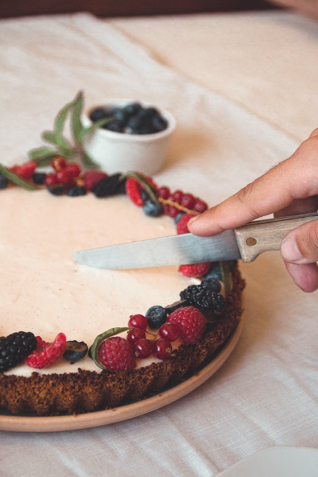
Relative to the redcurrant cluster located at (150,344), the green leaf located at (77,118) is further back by 0.232 m.
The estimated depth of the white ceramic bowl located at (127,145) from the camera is 0.671 m.
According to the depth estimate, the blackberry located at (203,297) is 0.477 m from the camera.
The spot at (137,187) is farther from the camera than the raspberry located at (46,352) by 0.169 m.
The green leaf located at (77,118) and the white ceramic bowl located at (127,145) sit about 0.053 m from each other.
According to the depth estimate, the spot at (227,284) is 0.509 m from the camera.
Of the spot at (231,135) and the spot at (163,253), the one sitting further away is the spot at (231,135).
